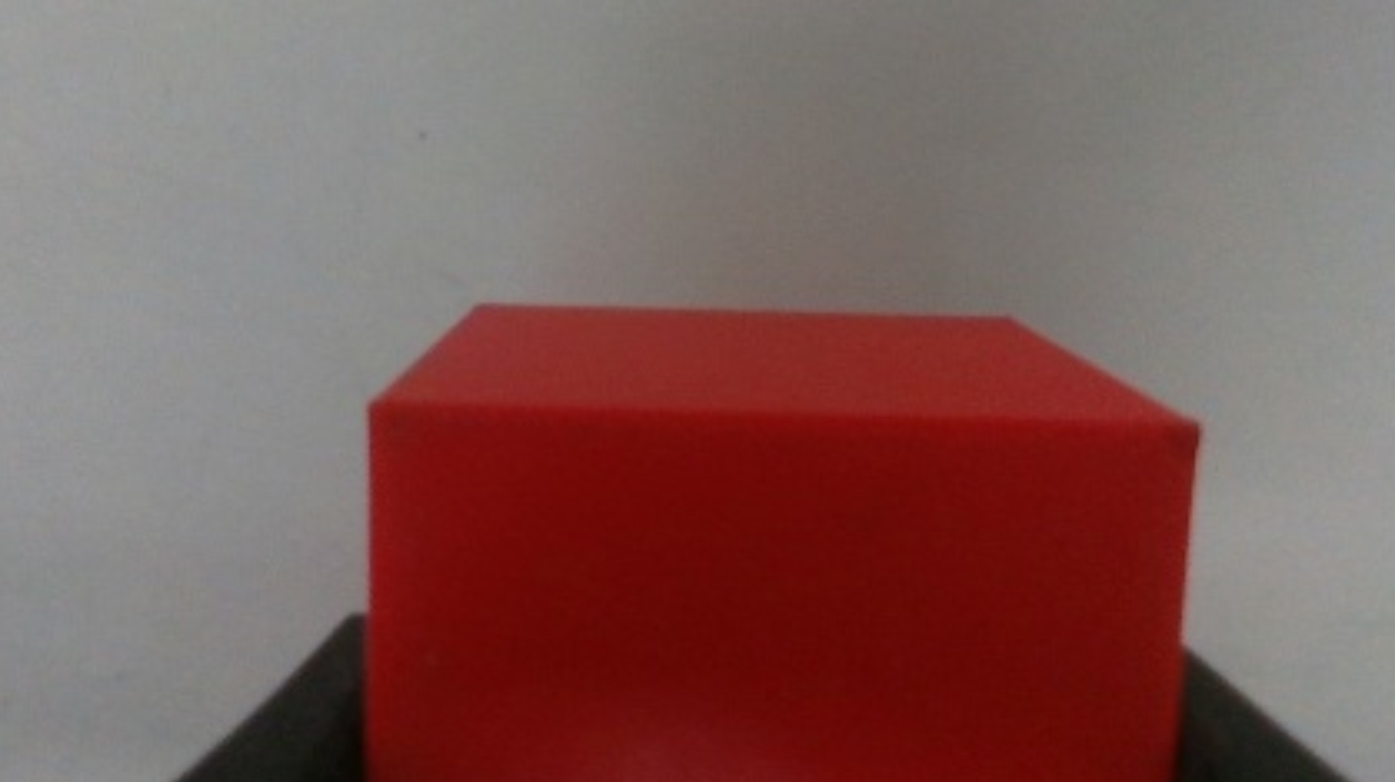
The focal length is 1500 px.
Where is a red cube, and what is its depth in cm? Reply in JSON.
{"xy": [767, 630], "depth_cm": 9.8}
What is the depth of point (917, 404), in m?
0.10
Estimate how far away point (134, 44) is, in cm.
16.2
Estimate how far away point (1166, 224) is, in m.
0.17
